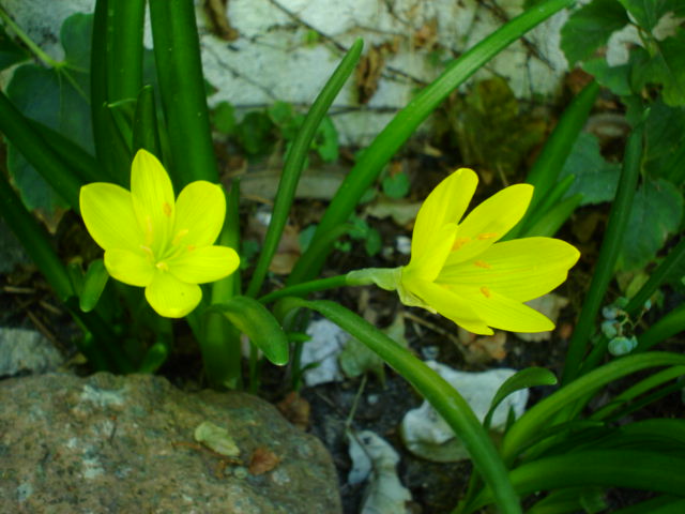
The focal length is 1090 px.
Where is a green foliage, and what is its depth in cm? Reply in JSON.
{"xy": [52, 110], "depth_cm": 46.8}
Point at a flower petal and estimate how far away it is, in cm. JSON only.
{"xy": [516, 268], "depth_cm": 38.9}
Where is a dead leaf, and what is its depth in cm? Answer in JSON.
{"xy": [370, 72], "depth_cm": 57.6}
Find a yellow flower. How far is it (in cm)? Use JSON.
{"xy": [476, 260], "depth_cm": 39.2}
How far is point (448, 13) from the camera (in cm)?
57.0
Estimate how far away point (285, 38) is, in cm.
55.6
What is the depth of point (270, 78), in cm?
56.7
